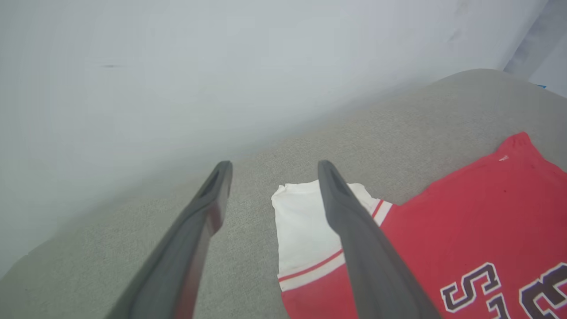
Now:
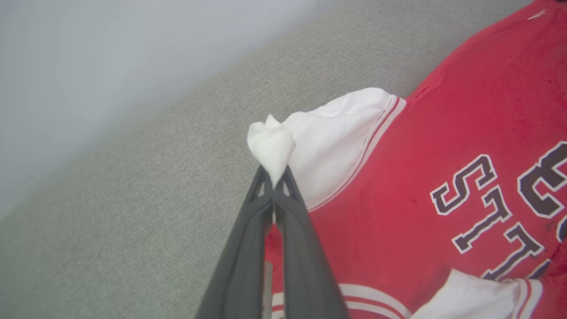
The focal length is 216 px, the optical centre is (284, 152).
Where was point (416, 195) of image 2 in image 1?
[427, 289]
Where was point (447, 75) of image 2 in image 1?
[460, 186]
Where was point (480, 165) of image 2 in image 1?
[486, 272]
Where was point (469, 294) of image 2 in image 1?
out of view
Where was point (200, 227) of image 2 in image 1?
[238, 280]
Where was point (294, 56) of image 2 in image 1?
[333, 146]
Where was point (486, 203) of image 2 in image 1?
[490, 308]
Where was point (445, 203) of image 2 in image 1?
[453, 301]
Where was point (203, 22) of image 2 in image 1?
[264, 105]
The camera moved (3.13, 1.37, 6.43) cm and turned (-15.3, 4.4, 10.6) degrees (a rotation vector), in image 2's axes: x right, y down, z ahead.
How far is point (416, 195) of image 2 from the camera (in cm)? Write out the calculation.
Match in image 1: (427, 289)
Lens distortion: too large to triangulate
Depth ≈ 19.8 cm
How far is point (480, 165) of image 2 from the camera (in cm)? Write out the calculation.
Match in image 1: (486, 272)
Lens distortion: too large to triangulate
Depth ≈ 19.9 cm
